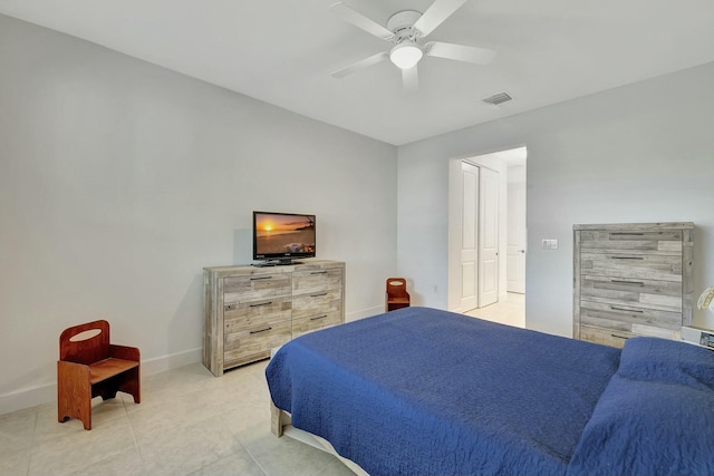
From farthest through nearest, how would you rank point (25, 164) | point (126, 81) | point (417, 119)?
1. point (417, 119)
2. point (126, 81)
3. point (25, 164)

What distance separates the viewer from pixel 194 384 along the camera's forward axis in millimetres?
2521

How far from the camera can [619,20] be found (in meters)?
2.05

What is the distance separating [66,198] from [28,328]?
951 mm

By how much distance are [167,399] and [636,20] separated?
423cm

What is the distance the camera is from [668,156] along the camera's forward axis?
2.74 m

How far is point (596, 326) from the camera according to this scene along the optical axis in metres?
2.89

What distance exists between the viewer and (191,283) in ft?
9.46

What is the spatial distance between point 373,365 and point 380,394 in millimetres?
212

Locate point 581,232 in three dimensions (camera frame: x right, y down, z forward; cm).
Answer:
(220, -5, 299)

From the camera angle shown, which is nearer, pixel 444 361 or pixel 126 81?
pixel 444 361

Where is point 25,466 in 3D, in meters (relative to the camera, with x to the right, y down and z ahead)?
(-1.74, 1.20, 1.60)

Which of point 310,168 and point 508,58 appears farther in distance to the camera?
point 310,168

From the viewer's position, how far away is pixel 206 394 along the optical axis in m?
2.37

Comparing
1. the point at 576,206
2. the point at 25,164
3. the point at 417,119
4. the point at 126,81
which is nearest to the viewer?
the point at 25,164

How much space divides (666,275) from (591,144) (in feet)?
4.63

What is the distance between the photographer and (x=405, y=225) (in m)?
4.86

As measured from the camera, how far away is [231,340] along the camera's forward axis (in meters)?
2.72

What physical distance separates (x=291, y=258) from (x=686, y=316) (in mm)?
3522

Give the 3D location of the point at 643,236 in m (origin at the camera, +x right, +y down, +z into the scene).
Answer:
(2.51, -0.01, 2.68)

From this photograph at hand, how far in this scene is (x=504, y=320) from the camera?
173 inches

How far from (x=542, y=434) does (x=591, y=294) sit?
2.59 meters

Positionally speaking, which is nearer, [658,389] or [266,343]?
[658,389]
